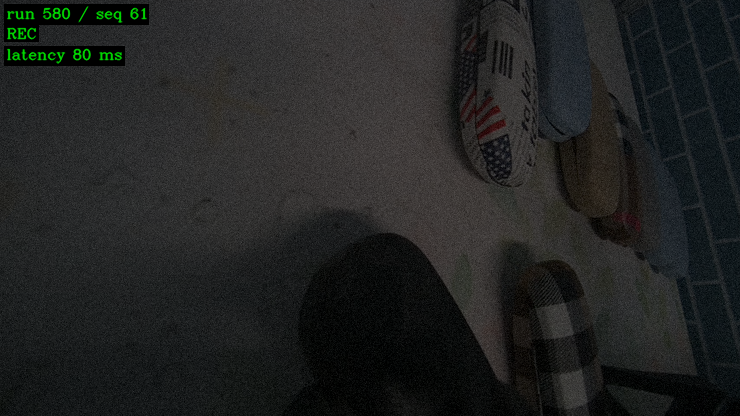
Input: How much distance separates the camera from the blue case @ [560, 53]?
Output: 23.2 cm.
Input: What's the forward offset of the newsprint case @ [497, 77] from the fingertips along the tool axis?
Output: 12.2 cm.
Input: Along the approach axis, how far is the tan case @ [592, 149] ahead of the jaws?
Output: 18.7 cm.
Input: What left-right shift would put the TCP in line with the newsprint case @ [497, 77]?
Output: 5.2 cm right.
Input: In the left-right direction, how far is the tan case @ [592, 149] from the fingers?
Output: 15.9 cm right.
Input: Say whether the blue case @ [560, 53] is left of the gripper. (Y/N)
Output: N.
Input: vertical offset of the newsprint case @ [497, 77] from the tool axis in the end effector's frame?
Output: 8.3 cm up.
